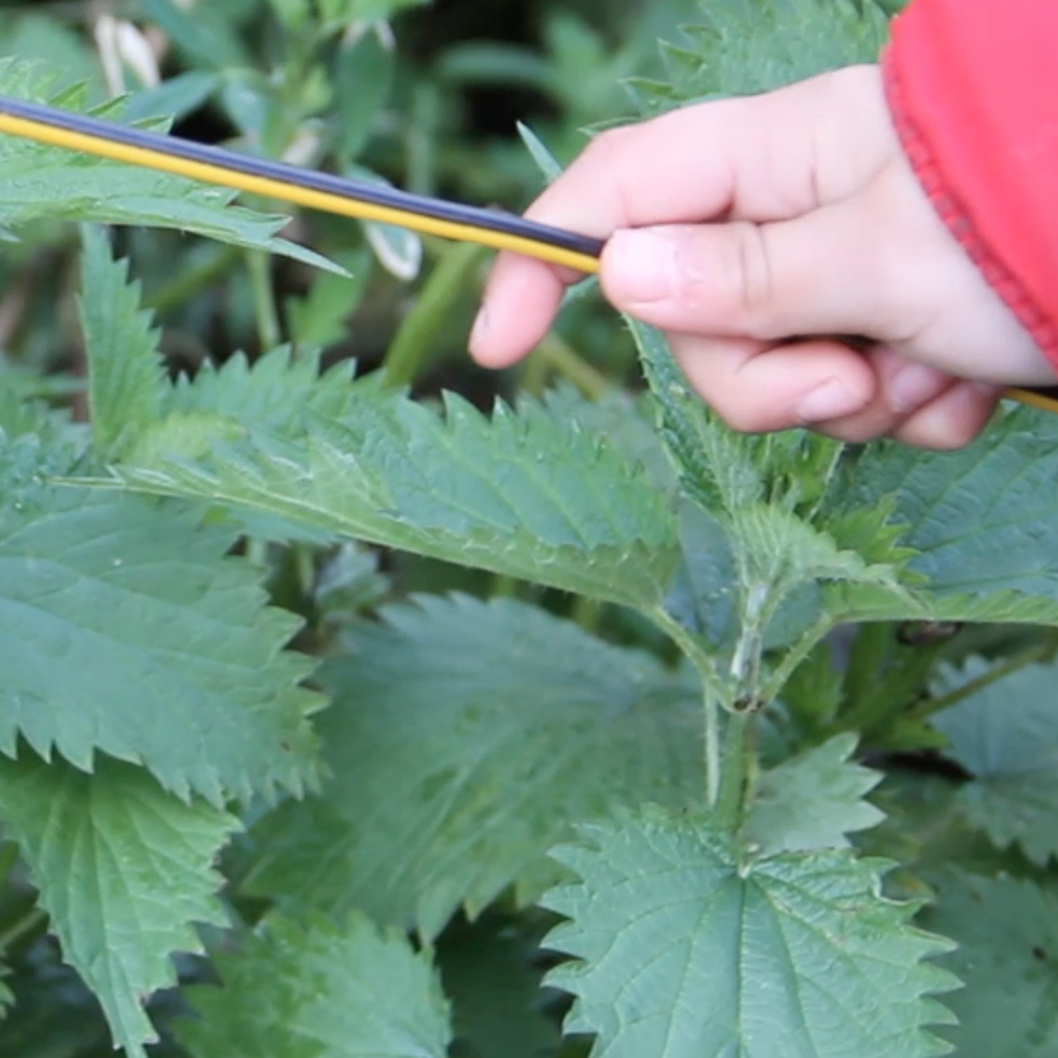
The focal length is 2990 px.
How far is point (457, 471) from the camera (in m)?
0.566
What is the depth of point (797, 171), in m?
0.509
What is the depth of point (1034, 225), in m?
0.475
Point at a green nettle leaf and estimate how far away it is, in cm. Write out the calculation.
Pixel: (419, 477)
Endpoints: (150, 432), (671, 528)
Apparent size = sqrt((671 - 150)^2 + (528 - 432)^2) = 530 px
Real size ≈ 10.0 cm
Depth = focal length * real size / apparent size = 2990 * 10.0 / 530 = 56.4 cm
